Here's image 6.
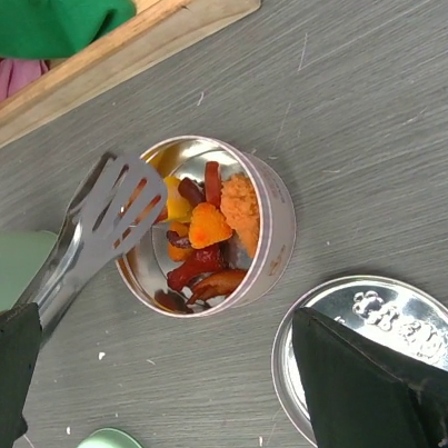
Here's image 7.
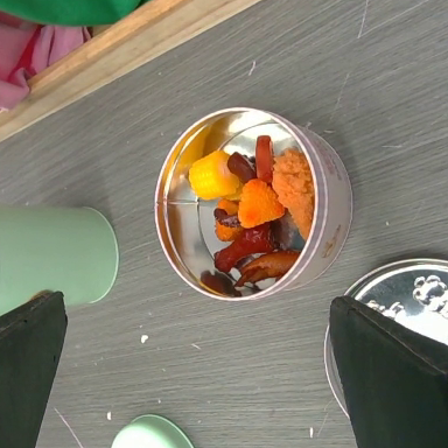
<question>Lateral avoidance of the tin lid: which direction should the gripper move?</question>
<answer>left</answer>
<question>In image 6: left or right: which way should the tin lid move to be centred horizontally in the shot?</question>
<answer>left</answer>
